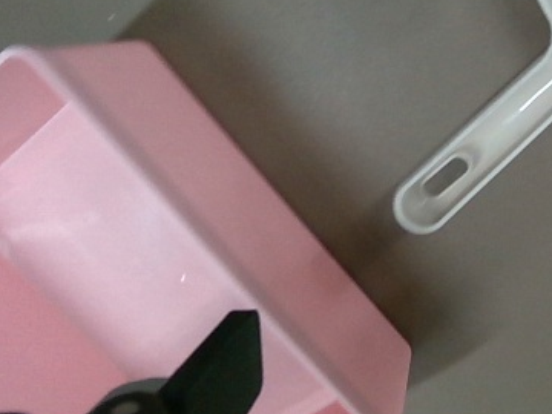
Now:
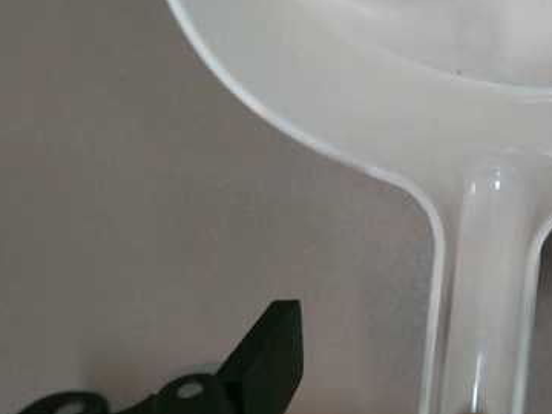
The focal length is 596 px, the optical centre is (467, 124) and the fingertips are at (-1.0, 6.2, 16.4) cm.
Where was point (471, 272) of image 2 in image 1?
[542, 81]
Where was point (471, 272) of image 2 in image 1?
[542, 81]
